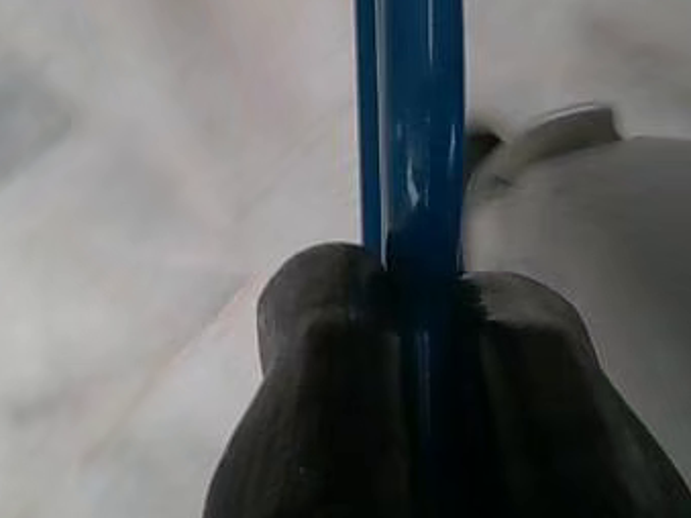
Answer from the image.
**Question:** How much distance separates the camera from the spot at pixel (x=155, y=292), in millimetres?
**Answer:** Maybe 680 mm.

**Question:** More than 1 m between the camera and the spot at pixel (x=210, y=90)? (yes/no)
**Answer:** No

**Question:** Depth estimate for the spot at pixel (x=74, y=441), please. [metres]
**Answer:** I'd say 0.737 m.

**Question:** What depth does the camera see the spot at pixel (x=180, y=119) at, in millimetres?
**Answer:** Estimated at 640 mm.

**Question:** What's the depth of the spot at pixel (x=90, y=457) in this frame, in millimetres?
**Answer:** Roughly 739 mm from the viewpoint.

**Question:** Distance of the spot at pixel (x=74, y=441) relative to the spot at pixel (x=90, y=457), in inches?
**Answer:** Around 0.8 in, point to point.

